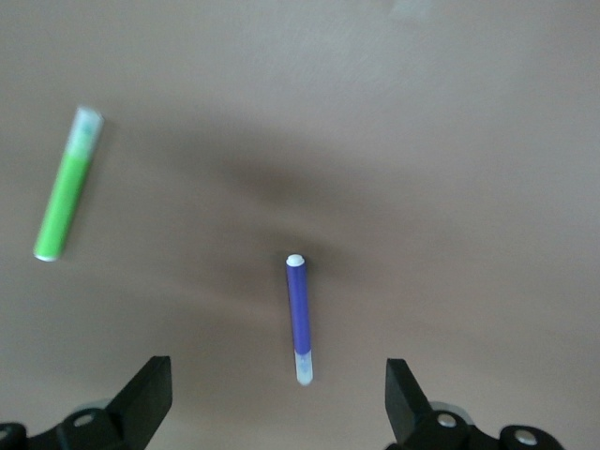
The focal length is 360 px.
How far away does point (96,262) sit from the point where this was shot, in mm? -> 309 millimeters
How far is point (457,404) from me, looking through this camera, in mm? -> 368 millimeters
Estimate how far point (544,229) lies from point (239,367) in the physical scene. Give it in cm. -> 29.9 centimeters
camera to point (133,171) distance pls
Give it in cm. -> 28.1 centimeters
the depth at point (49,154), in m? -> 0.275 meters
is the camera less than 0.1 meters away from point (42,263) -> no
